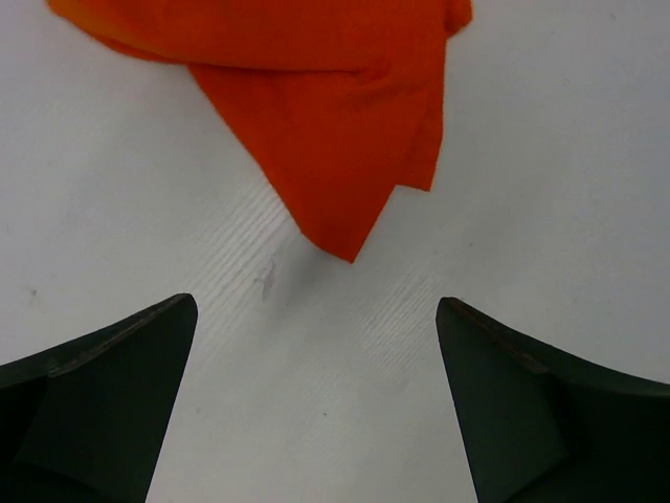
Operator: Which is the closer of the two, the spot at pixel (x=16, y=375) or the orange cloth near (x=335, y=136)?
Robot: the spot at pixel (x=16, y=375)
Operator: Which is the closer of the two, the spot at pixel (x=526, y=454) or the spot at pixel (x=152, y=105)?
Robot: the spot at pixel (x=526, y=454)
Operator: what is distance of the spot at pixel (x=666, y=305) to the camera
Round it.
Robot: 12 in
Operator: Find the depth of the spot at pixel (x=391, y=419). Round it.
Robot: 12 in
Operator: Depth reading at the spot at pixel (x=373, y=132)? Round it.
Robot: 11 in
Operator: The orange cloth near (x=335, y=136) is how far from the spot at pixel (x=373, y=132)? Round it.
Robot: 1 in
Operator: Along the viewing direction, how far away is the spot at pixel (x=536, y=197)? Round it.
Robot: 11 in
